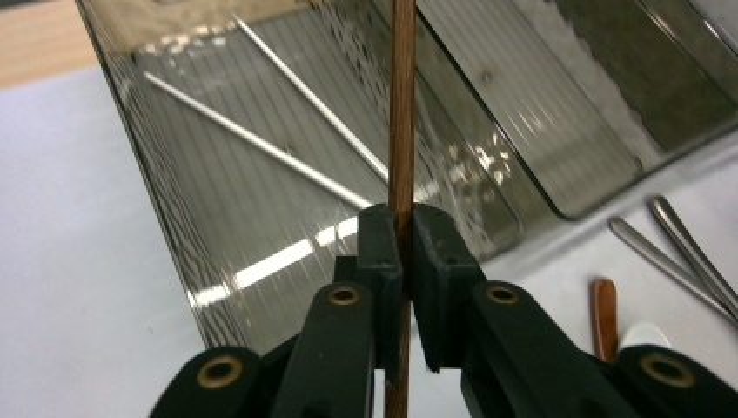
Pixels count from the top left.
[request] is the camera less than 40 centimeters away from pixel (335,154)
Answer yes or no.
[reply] Yes
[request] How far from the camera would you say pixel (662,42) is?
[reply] 27 centimeters
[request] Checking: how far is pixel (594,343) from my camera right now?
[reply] 25 centimeters
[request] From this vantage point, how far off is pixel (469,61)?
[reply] 31 centimeters
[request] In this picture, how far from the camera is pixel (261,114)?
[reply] 28 centimeters
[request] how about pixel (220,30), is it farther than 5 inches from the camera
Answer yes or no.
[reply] Yes
